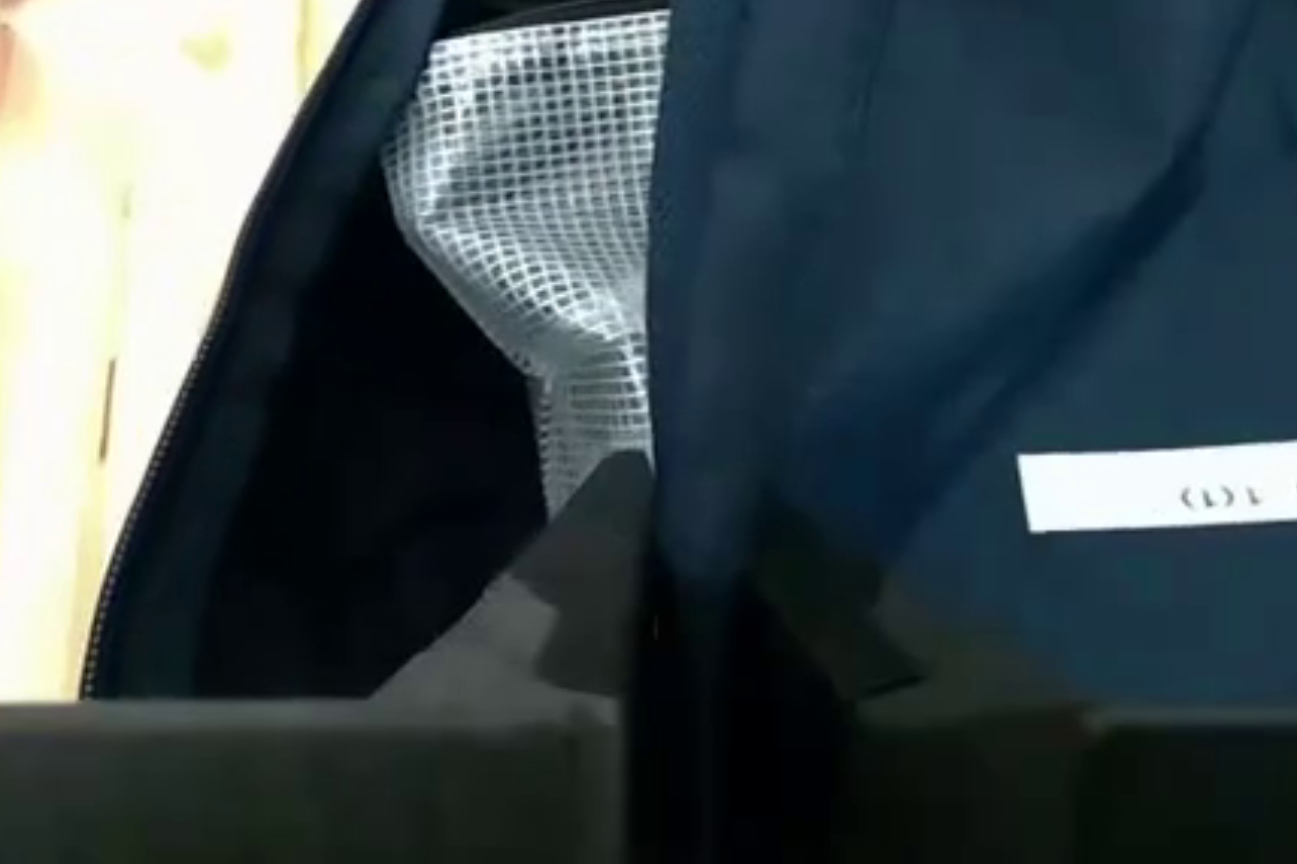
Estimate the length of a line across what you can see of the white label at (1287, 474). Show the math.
Physical size ≈ 1.2 cm
Opposite edges: (1285, 443), (1290, 518)
Size in pixels = √((1290 − 1285)² + (518 − 443)²) = 75 px
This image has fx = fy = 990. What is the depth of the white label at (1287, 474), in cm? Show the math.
Distance = focal length × physical size / size in pixels = 990 × 1.2 / 75 = 15.8 cm
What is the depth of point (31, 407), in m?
0.362
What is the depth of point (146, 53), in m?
0.446
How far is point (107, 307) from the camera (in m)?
0.376
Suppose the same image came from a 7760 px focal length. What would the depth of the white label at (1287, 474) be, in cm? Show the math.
Distance = focal length × physical size / size in pixels = 7760 × 1.2 / 75 = 124.2 cm
